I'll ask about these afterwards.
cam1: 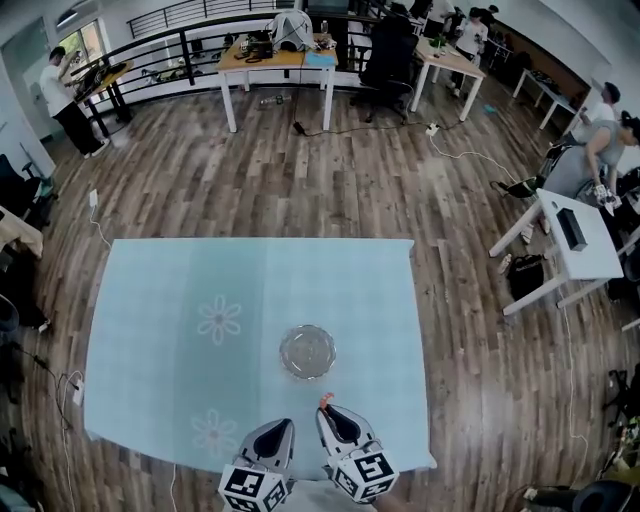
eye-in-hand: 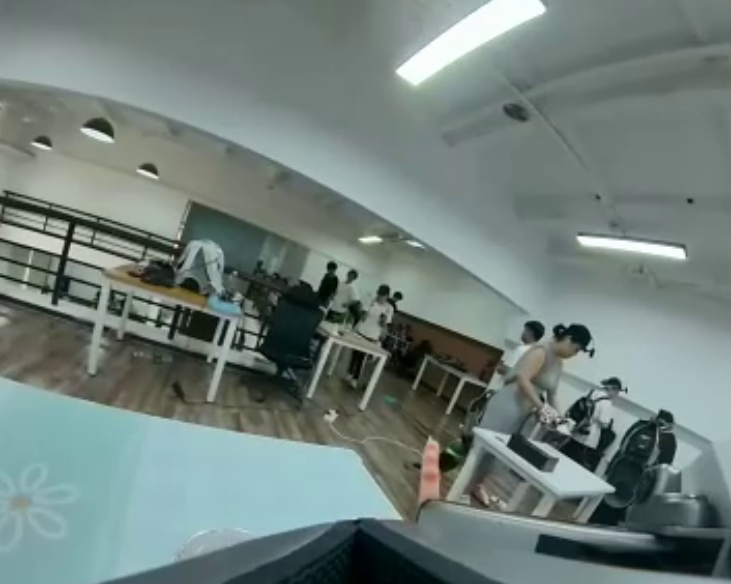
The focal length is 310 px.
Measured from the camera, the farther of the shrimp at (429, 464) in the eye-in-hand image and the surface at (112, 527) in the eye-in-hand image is the surface at (112, 527) in the eye-in-hand image.
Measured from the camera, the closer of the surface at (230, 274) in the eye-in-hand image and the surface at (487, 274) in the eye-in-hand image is the surface at (230, 274) in the eye-in-hand image.
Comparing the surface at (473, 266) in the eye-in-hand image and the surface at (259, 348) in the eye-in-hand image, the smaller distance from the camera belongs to the surface at (259, 348) in the eye-in-hand image.
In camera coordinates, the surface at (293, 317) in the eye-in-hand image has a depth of 3.05 metres.
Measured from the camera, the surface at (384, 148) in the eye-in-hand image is 3.57 metres away.
